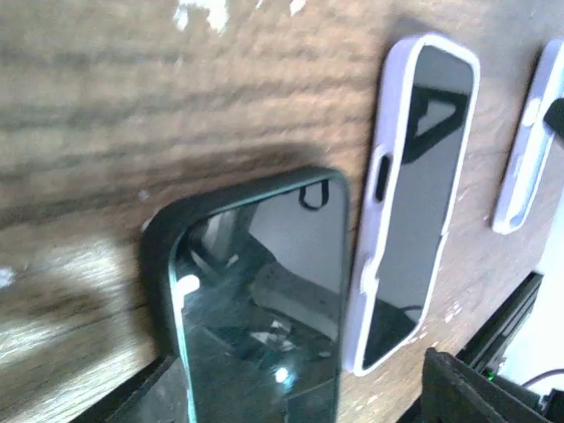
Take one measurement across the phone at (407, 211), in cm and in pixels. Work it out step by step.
Actual size ≈ 15.4 cm
Endpoints: (383, 361), (437, 35)
Size in pixels = √((437 − 383)² + (361 − 35)²) = 330 px
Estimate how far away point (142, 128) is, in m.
0.09
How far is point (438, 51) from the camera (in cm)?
15.4
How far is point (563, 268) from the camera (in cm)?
63.8
